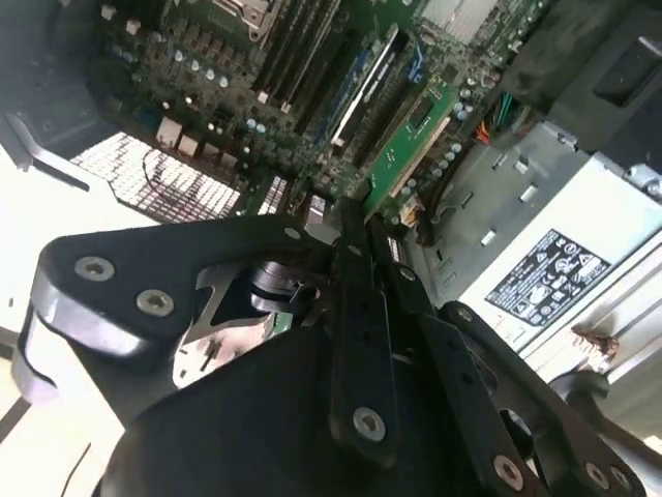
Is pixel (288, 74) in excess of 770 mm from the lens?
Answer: No
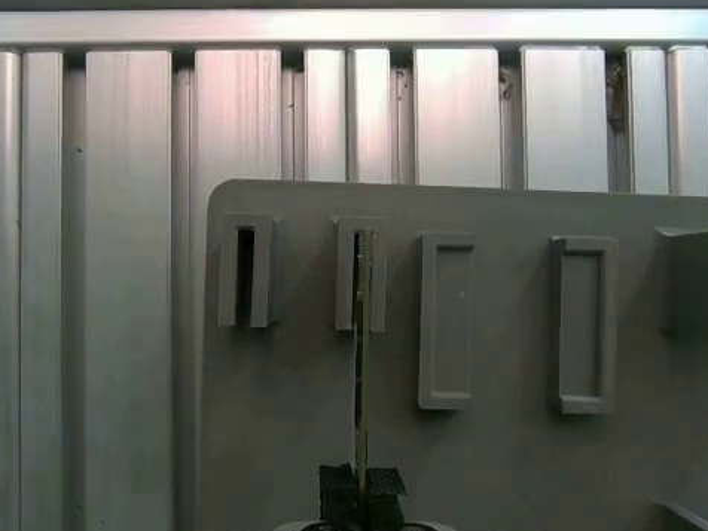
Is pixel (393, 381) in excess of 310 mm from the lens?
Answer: No
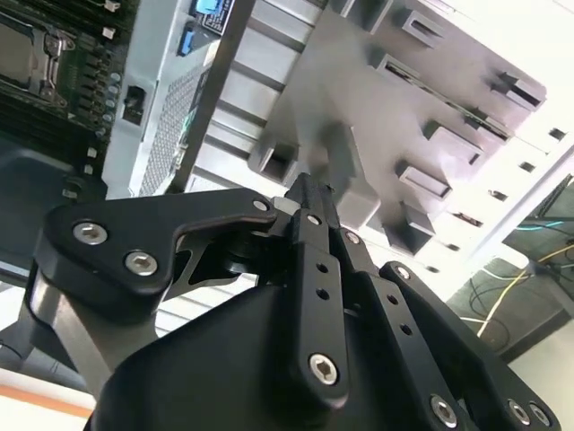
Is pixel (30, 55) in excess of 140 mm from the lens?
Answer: Yes
